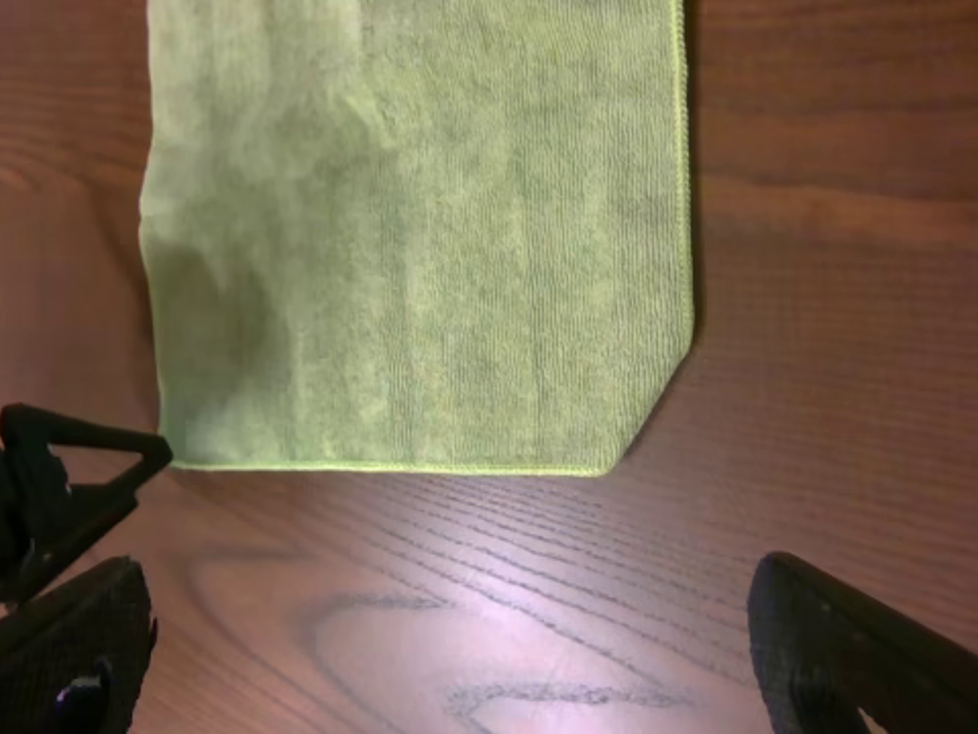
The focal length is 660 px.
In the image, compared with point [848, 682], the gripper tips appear higher.
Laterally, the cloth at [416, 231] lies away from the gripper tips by 1.3 cm left.
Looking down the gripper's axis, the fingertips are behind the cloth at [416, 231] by 24.0 cm.
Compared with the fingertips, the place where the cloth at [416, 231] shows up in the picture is higher.
